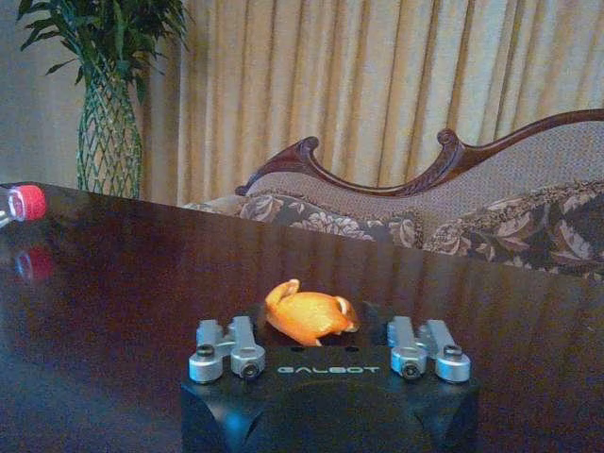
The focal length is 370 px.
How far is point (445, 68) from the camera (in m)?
1.832
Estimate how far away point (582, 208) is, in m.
1.104
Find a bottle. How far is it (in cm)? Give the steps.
Position in the image: (22, 202)
Opposite edges: (20, 186), (23, 220)
Apparent size = √((23 - 20)² + (220 - 186)²) = 34 px
True size ≈ 3.1 cm
Depth = focal length × true size / apparent size = 370 × 3.1 / 34 = 33.7 cm
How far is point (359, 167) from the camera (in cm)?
212.1
